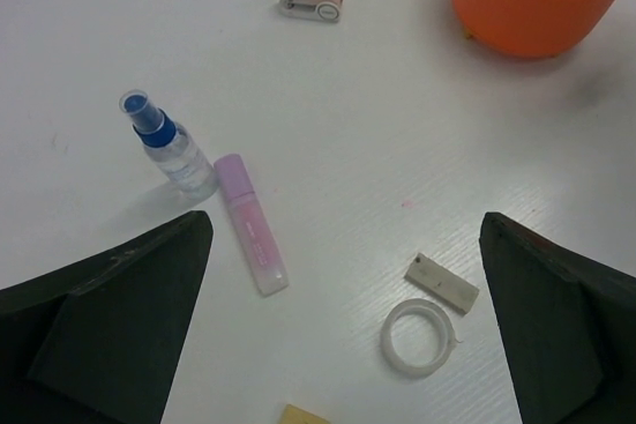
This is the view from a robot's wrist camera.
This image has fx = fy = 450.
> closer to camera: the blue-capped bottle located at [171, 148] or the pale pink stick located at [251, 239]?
Closer: the blue-capped bottle
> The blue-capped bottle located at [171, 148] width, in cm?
Just about 3.1 cm.
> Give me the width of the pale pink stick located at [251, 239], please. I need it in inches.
Best guess: 1.0 in.
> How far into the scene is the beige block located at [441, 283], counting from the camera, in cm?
34.1 cm, roughly.
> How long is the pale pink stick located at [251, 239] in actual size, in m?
0.120 m or so.
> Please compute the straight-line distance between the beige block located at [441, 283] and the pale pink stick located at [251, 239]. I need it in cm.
Somewhere around 15.0 cm.
